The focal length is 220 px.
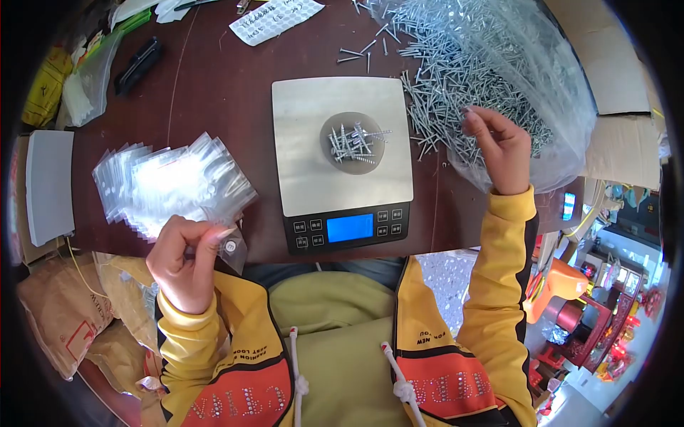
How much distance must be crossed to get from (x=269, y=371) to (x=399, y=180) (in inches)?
10.33

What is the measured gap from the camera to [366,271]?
0.353 m

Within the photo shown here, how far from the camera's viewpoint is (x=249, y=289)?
0.308 m

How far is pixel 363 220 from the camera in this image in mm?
280

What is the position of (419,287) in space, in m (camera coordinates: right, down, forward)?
(0.127, 0.124, 0.331)

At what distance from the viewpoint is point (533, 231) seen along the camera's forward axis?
19.6 centimetres

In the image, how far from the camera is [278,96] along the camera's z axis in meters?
0.217

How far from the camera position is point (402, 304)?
269 millimetres

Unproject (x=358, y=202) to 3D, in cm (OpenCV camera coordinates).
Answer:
(2.0, -1.2, 26.2)

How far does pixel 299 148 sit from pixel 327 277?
18.1 cm

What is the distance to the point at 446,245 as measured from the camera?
336 millimetres

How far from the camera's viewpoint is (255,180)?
264mm

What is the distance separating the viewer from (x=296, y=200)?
24.8 centimetres

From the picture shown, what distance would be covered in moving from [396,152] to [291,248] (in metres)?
0.180

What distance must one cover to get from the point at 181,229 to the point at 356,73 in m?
0.280

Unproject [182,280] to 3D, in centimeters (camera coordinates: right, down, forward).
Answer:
(-13.1, 5.6, 13.8)

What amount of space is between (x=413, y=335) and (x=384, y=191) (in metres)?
0.178

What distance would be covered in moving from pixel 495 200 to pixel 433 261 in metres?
0.806
